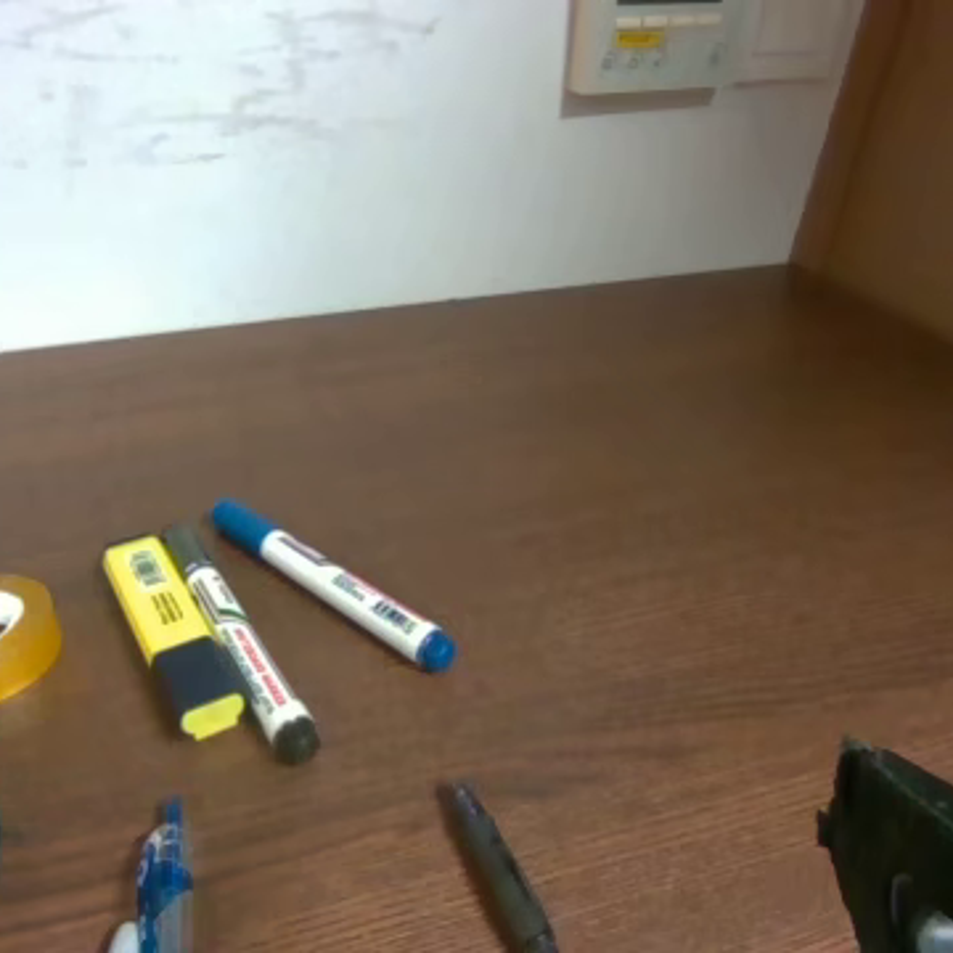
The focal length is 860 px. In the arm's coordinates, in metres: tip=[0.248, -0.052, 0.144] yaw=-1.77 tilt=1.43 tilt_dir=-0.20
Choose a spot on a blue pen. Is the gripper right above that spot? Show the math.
Blue pen: at (157, 890)
Spot straight below the gripper: below the image
Gap right in the image ≈ -0.074 m
Gap up in the image ≈ 0.078 m
Image right, in the arm's axes = (cos(yaw), sin(yaw)) = (cos(-1.77), sin(-1.77)) = (-0.198, -0.980)
Image up, in the arm's axes = (-sin(yaw), cos(yaw)) = (0.980, -0.198)
Move = gap right * image right + gap up * image up = -0.074 * (-0.198, -0.980) + 0.078 * (0.980, -0.198) = (0.091, 0.057) m
New position = tip + move = (0.248, -0.052) + (0.091, 0.057) = (0.339, 0.005) m
Length of the move = sqrt(0.091^2 + 0.057^2) = 0.107 m
Lined up (within 0.02 m)? 0.107 >= 0.02, so no
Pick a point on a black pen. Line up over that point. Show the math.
Black pen: at (493, 861)
Spot straight below the gripper: below the image
Gap right in the image ≈ 0.022 m
Gap up in the image ≈ 0.091 m
Image right, in the arm's axes = (cos(yaw), sin(yaw)) = (cos(-1.77), sin(-1.77)) = (-0.198, -0.980)
Image up, in the arm's axes = (-sin(yaw), cos(yaw)) = (0.980, -0.198)
Move = gap right * image right + gap up * image up = 0.022 * (-0.198, -0.980) + 0.091 * (0.980, -0.198) = (0.085, -0.040) m
New position = tip + move = (0.248, -0.052) + (0.085, -0.040) = (0.333, -0.092) m
Length of the move = sqrt(0.085^2 + (-0.040)^2) = 0.094 m
Lined up before moving (within 0.02 m)? 0.094 >= 0.02, so no
